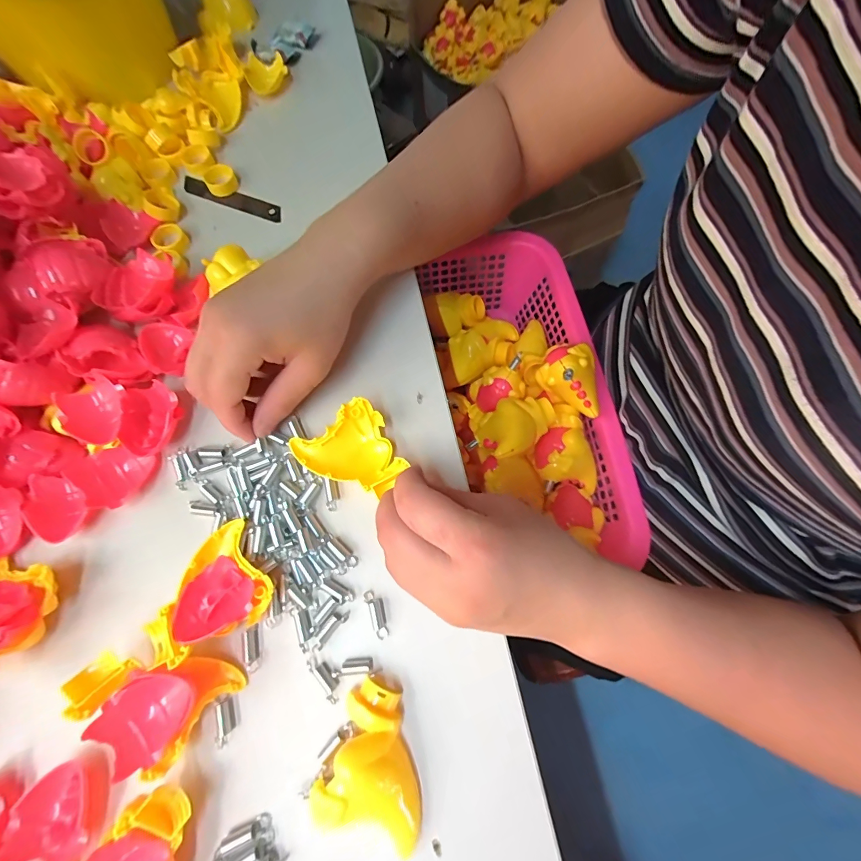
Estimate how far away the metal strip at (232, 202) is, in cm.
34.6
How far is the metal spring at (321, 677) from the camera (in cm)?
22.6
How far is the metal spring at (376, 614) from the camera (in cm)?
23.6
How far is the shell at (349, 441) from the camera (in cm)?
25.4
